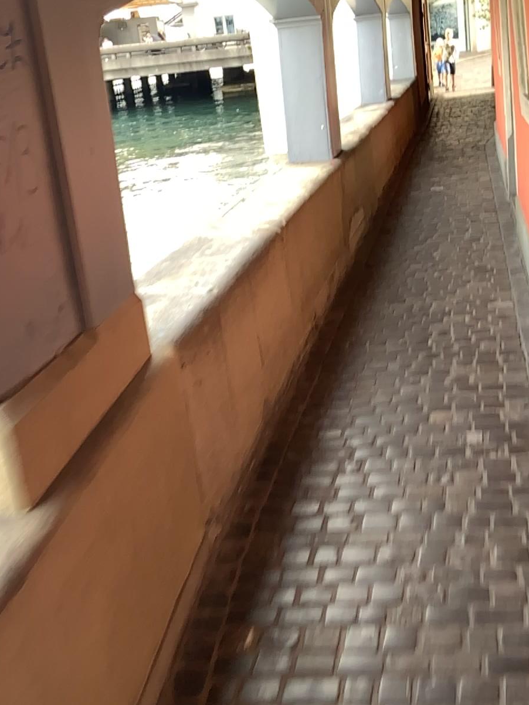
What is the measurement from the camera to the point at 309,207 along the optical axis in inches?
184

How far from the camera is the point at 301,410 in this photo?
3.79m

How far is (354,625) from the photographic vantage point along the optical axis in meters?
2.42

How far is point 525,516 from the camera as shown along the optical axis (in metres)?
2.80

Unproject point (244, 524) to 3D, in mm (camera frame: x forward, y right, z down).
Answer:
(2984, -63, 540)

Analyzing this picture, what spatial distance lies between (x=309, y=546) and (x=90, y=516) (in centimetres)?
101

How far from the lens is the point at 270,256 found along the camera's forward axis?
12.7ft

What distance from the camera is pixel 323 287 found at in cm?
475

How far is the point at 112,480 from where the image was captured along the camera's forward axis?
2.09 m

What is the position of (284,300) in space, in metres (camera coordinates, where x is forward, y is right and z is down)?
(4.02, 0.08, -0.22)

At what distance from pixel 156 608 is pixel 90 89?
1.27 metres

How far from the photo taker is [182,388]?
2.72 m

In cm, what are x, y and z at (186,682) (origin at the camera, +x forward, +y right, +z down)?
(229, -18, 79)

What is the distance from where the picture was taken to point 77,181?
84.9 inches
